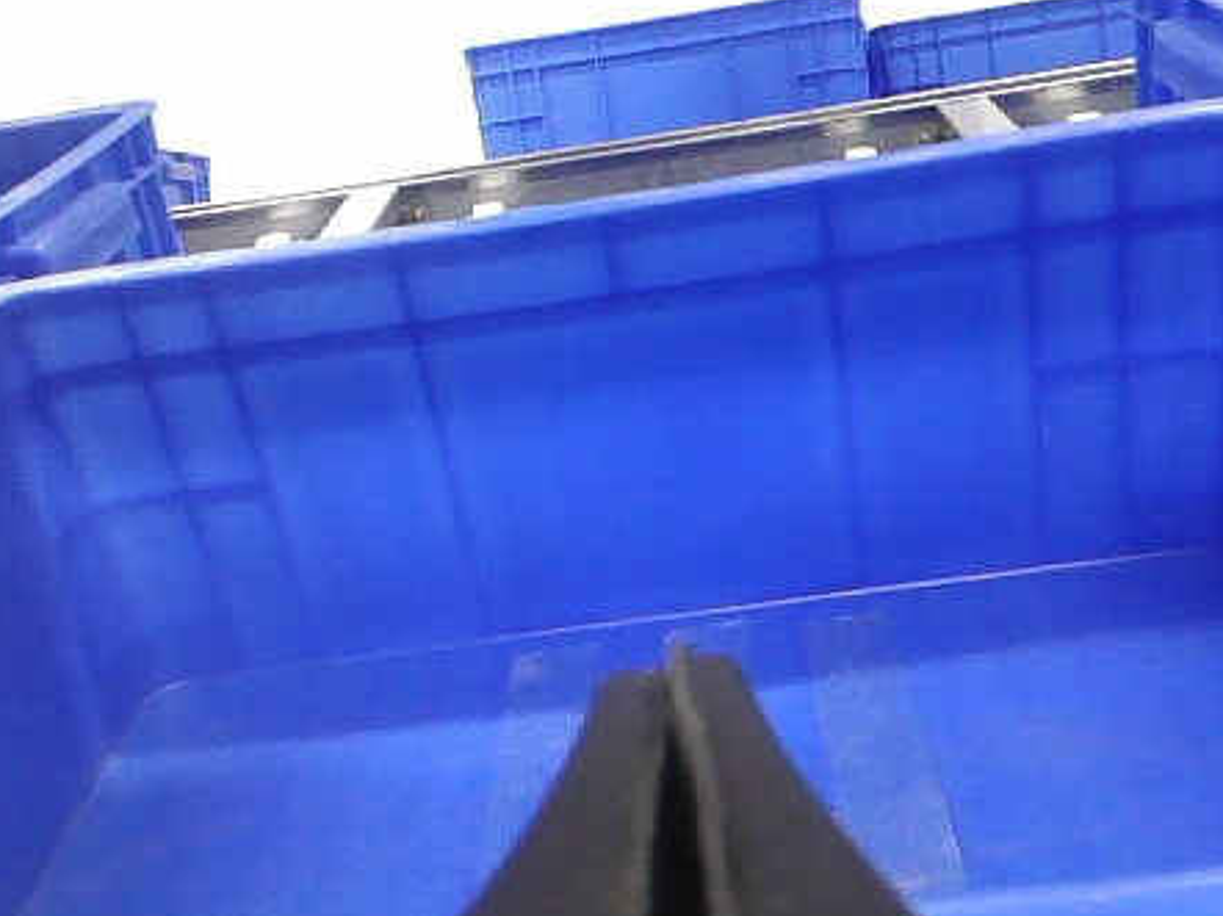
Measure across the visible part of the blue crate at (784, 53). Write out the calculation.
Physical span ≈ 38.5 cm
Opposite edges: (477, 103), (866, 42)
Span in pixels = √((866 - 477)² + (103 - 42)²) = 394 px
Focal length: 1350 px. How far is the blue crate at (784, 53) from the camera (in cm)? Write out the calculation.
Distance from the camera = focal length · physical span / span in pixels = 1350 · 38.5 / 394 = 131.9 cm
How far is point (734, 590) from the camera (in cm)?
47.5
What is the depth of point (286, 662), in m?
0.489
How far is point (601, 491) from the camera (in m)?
0.461
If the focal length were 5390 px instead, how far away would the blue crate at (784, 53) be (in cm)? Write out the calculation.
Distance from the camera = focal length · physical span / span in pixels = 5390 · 38.5 / 394 = 526.7 cm
